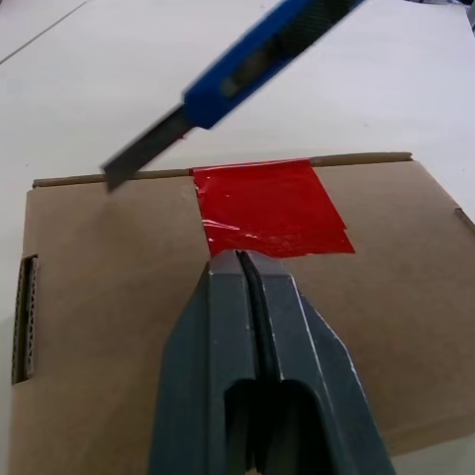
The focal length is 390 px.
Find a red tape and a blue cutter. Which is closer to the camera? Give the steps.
Red tape: pixel (270, 208), depth ≈ 12.8 cm
Blue cutter: pixel (297, 22), depth ≈ 9.4 cm
Compare the depths: 9.4 < 12.8
Closer: blue cutter
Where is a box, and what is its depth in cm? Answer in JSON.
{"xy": [427, 307], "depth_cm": 10.8}
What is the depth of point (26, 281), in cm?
10.4
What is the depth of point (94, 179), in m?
0.14
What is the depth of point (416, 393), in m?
0.09
